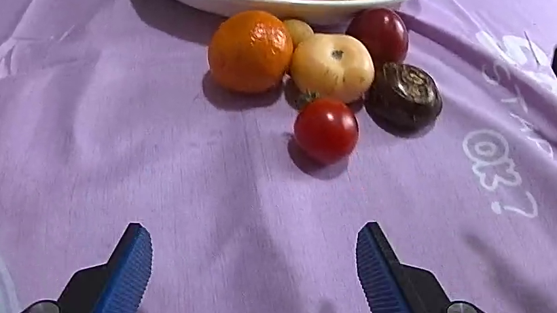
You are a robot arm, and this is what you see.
Q1. If the brown wrinkled fruit located at (404, 87) is towed to the right on screen, is it being pulled toward the orange mandarin located at (249, 51)?
A1. no

Q2. Imagine looking back at the camera from the far side of the scene. Would the dark red plum located at (377, 36) be on your right or left compared to the orange mandarin located at (249, 51)?
A2. left

Q3. If the image were cropped to keep only x >= width / 2, would the brown wrinkled fruit located at (404, 87) be cut out?
A3. no

